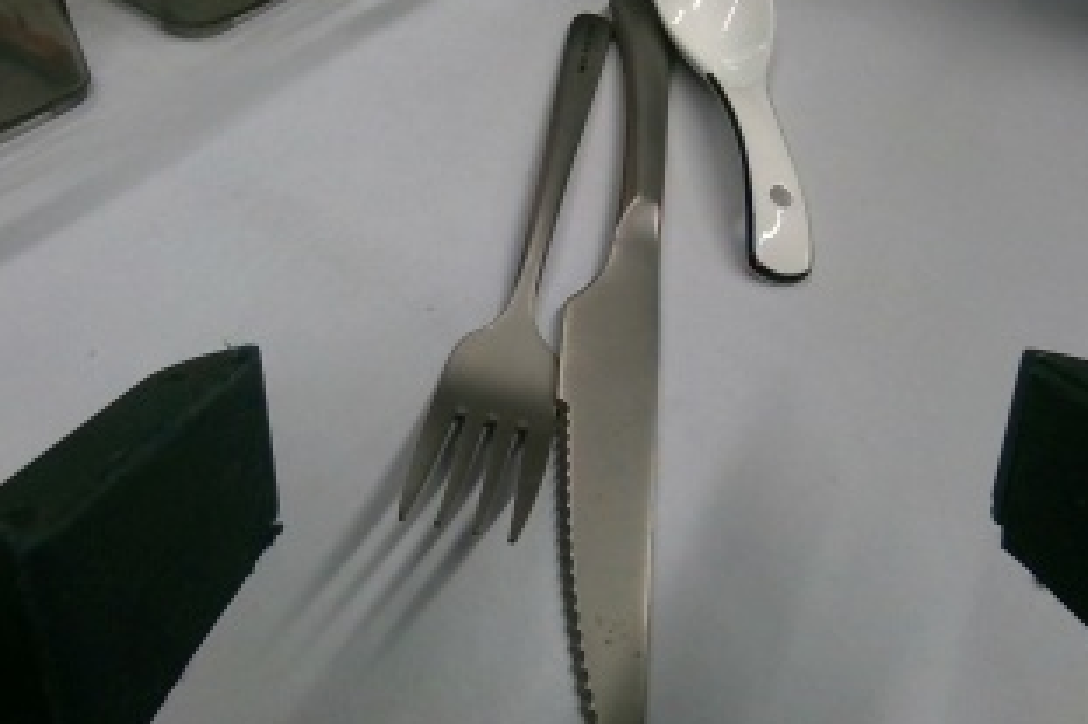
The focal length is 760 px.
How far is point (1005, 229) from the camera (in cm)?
21.5
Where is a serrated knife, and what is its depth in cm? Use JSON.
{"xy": [610, 320], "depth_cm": 16.5}
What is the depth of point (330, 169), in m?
0.18
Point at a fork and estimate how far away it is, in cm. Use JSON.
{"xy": [488, 431], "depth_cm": 14.7}
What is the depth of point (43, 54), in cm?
17.1
